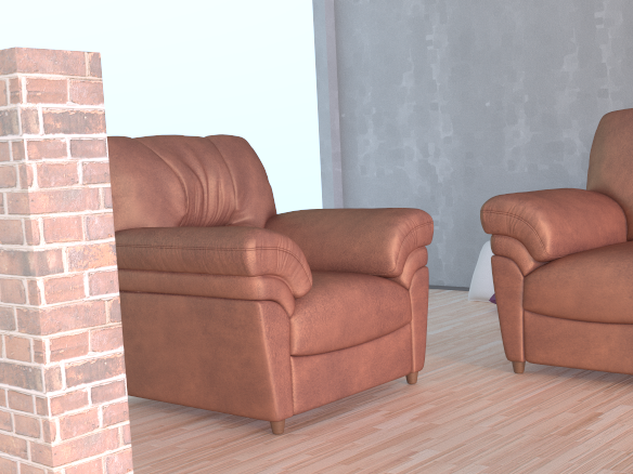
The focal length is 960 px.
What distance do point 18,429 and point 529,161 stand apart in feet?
12.3

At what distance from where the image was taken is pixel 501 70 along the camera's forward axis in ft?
17.5

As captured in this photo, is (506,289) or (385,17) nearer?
(506,289)

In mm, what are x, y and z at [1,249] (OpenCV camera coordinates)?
(-654, 27, 2034)

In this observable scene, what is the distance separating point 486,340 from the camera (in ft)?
13.5

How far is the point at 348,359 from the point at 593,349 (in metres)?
0.86

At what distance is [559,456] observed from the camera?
251 cm

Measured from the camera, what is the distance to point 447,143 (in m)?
5.61

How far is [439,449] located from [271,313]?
617 mm

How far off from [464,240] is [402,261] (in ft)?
7.87

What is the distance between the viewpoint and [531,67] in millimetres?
5203

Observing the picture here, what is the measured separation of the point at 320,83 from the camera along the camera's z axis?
6081 mm

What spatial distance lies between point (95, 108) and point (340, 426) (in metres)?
1.31

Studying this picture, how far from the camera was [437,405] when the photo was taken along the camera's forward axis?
3087mm

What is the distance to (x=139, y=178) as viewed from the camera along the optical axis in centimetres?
326

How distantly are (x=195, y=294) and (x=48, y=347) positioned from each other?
935 mm

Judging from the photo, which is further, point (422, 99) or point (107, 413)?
point (422, 99)

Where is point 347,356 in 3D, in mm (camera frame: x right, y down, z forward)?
(99, 383, 3053)

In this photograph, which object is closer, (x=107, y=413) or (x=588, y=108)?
(x=107, y=413)

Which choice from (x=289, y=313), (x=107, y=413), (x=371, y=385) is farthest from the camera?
(x=371, y=385)

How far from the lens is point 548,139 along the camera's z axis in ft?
17.0

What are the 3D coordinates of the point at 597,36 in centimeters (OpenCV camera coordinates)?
(145, -103, 494)

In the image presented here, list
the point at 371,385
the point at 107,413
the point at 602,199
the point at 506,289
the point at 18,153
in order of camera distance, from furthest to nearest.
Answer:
1. the point at 602,199
2. the point at 506,289
3. the point at 371,385
4. the point at 107,413
5. the point at 18,153
